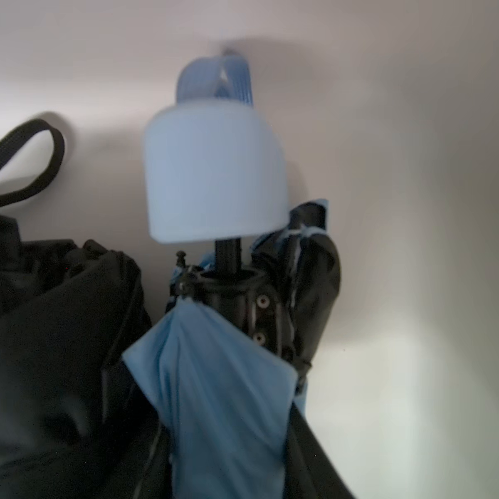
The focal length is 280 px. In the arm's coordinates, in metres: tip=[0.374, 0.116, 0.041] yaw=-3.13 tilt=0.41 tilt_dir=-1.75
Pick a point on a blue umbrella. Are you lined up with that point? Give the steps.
Blue umbrella: pixel (209, 388)
Where the gripper would land: (222, 406)
Error right in the image ≈ -0.005 m
Error up in the image ≈ 0.020 m
Image right, in the arm's axes = (cos(yaw), sin(yaw)) = (cos(-3.13), sin(-3.13)) = (-1.000, -0.012)
Image up, in the arm's axes = (-sin(yaw), cos(yaw)) = (0.012, -1.000)
Move = error right × image right + error up × image up = -0.005 × (-1.000, -0.012) + 0.020 × (0.012, -1.000) = (0.005, -0.020) m
New position = tip + move = (0.374, 0.116) + (0.005, -0.020) = (0.379, 0.096) m
Length of the move = √(0.005² + (-0.020)²) = 0.021 m
Lined up (within 0.02 m)? 0.021 ≥ 0.02, so no
